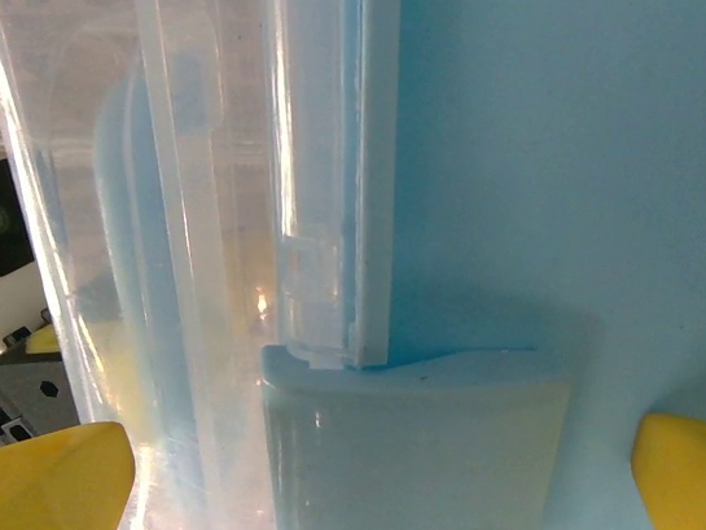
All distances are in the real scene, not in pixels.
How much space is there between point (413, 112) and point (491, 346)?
0.042 m

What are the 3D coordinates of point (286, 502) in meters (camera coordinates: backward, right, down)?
(-0.089, -0.011, 0.041)

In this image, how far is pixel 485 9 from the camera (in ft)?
0.216

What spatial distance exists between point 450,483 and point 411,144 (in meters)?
0.057

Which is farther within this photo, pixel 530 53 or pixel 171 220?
pixel 171 220

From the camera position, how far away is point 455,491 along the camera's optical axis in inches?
3.43

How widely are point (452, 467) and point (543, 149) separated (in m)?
0.054

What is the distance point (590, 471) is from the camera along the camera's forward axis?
0.310 feet

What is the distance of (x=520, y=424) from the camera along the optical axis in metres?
0.083

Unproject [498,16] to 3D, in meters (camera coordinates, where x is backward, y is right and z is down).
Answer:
(-0.066, 0.020, -0.034)

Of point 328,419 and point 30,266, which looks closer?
point 328,419

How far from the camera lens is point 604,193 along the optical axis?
0.257 feet

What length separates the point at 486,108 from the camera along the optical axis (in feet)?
0.235

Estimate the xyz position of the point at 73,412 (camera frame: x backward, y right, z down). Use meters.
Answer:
(-0.152, -0.082, 0.043)

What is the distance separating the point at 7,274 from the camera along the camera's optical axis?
0.196 meters

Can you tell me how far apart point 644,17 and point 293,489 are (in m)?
0.091

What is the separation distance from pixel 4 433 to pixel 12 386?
0.092ft

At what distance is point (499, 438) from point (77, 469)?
6.8cm

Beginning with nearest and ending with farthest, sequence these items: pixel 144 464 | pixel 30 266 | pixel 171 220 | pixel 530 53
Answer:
pixel 530 53 < pixel 171 220 < pixel 144 464 < pixel 30 266

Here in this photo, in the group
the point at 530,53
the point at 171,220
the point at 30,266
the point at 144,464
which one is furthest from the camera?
the point at 30,266

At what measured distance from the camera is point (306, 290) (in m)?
0.090

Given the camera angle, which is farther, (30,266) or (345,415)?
(30,266)

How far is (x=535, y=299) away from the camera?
0.085 metres
